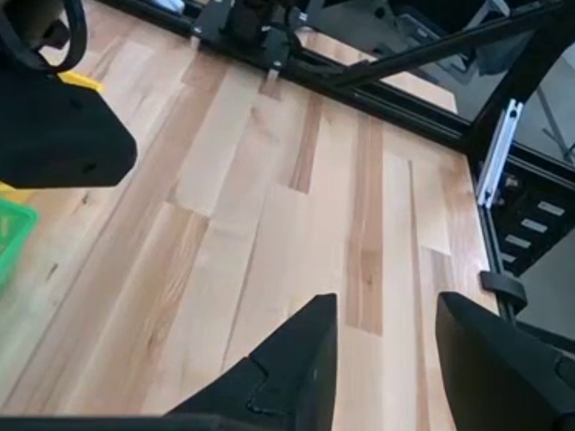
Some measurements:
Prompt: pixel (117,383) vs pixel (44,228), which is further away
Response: Pixel (44,228).

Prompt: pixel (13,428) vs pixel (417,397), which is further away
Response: Pixel (417,397).

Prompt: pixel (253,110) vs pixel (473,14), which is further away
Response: Pixel (473,14).

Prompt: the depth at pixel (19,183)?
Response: About 20.1 cm.

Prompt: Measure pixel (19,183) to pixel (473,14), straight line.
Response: About 231.1 cm.

